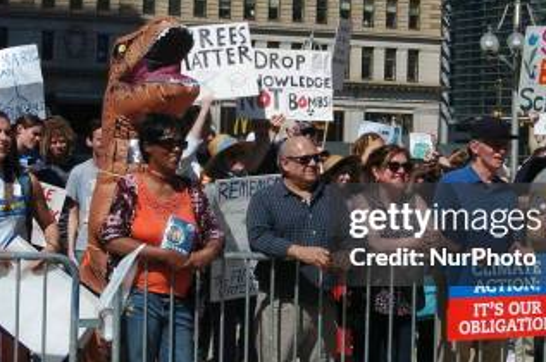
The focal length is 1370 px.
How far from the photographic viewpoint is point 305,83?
594 inches

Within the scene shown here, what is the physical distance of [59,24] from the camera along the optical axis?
7711cm

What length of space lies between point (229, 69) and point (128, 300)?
6145mm

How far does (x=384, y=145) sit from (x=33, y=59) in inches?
261

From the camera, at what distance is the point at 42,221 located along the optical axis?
7.69m

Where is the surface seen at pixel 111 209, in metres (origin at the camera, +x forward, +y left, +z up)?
(7.15, 0.85, -0.15)

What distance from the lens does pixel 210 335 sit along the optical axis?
1060 cm

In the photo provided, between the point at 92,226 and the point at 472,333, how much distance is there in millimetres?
2229

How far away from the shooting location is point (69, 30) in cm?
7708

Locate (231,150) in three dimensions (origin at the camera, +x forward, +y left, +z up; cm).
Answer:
(1051, 32, 23)

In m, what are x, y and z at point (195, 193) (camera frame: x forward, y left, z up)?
(7.28, 0.41, -0.07)

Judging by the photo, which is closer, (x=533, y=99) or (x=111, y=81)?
(x=111, y=81)

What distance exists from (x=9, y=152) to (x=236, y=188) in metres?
1.41

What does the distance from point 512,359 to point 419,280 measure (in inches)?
141

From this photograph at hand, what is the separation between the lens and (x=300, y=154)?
733cm

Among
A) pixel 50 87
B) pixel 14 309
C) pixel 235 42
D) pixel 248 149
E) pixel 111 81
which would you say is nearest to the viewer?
pixel 14 309

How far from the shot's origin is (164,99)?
8.48 meters

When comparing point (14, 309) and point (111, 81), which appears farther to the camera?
point (111, 81)

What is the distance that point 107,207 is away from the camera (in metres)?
7.84

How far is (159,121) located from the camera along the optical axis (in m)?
7.14

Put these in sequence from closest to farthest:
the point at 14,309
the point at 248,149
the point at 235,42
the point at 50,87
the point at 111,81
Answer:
the point at 14,309 < the point at 111,81 < the point at 248,149 < the point at 235,42 < the point at 50,87

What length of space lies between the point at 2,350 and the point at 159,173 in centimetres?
132

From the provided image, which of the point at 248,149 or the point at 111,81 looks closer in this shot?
the point at 111,81
